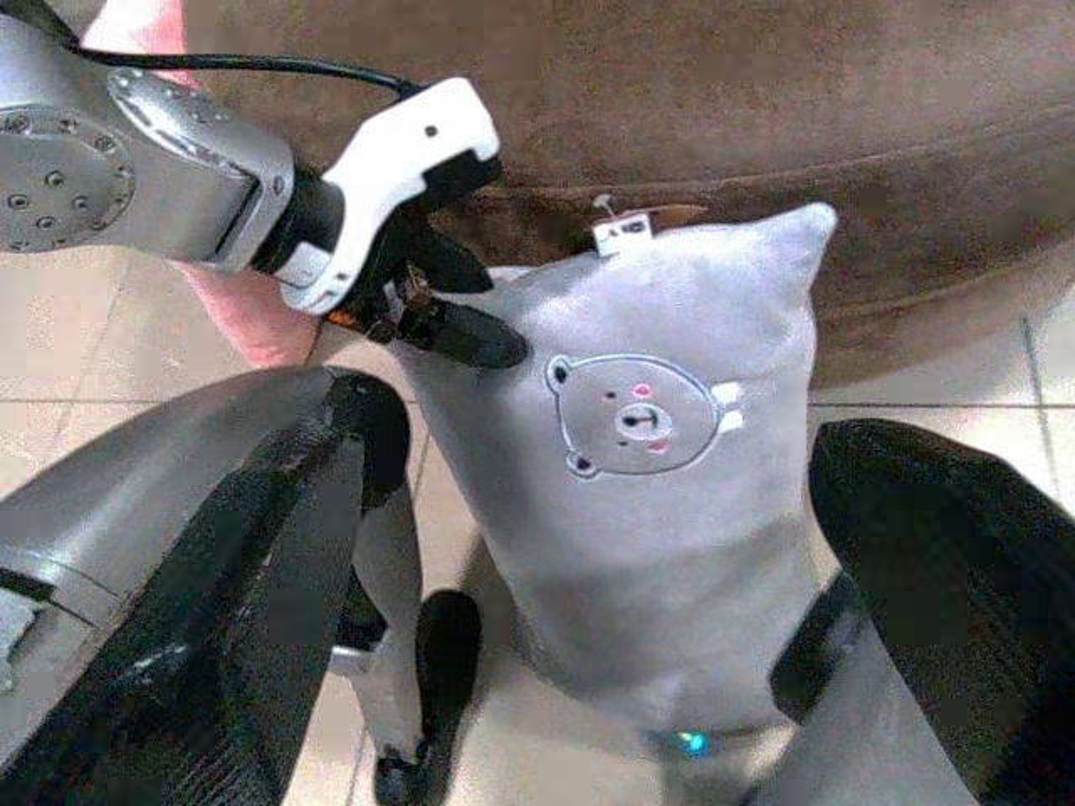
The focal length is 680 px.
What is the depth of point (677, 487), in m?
0.359
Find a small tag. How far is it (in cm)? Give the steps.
Location: (625, 234)
Edges: (595, 241), (650, 227)
Span in the image = √((650 - 595)² + (241 - 227)²) = 57 px
Actual span ≈ 2.6 cm
Distance = focal length × actual span / span in the image = 680 × 2.6 / 57 = 31.0 cm
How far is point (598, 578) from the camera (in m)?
0.411
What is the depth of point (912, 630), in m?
0.080
